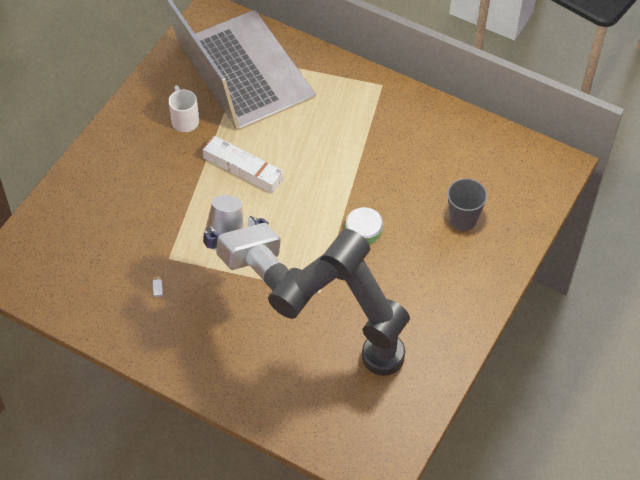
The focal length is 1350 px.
The distance between the camera and the cup at (465,203) comes out to 3.11 m.
The distance between the camera and the laptop at (243,66) comes out to 3.34 m.
Between the mug at (183,110) and the cup at (465,203), the distance is 0.70 m.
The distance of the laptop at (243,66) from point (228,79) is about 0.06 m.
distance from the box at (243,164) to point (78,394) is roughly 0.89 m
The distance from the camera to the box at (243,164) is 3.15 m.
The distance between the camera and point (179,103) comes out to 3.25 m.
The nearer to the camera, of point (315,407) and point (228,79), is point (315,407).
